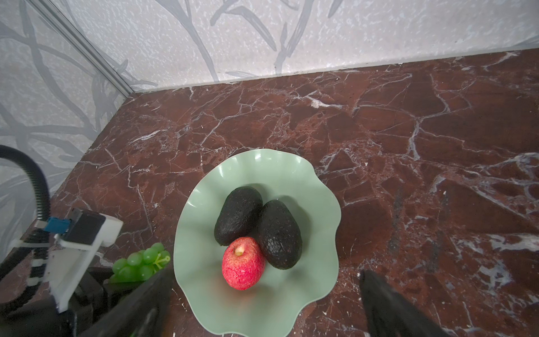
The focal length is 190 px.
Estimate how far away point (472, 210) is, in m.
0.243
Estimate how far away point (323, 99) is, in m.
0.410
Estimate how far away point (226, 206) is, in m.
0.282
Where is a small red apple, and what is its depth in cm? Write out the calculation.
Location: (244, 262)
Edge pixels: (222, 273), (262, 253)
Size in the image = sqrt((262 - 222)^2 + (273 - 253)^2) = 45 px
Real size: about 5.5 cm
Distance = focal length * real size / size in the image = 190 * 5.5 / 45 = 23.2 cm
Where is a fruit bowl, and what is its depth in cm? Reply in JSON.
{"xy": [259, 311], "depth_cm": 21.9}
